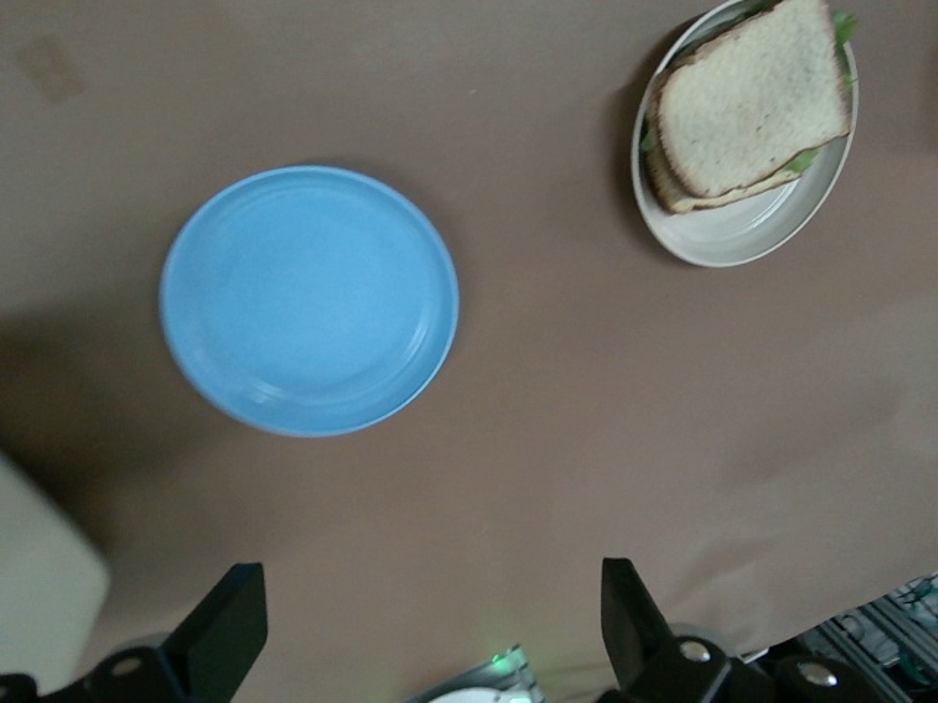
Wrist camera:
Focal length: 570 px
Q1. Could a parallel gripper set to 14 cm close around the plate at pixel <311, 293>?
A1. No

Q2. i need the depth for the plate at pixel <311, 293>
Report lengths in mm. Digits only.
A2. 407

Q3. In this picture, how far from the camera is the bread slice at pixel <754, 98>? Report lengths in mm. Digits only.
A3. 402

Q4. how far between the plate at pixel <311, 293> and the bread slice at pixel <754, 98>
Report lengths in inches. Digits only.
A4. 13.6

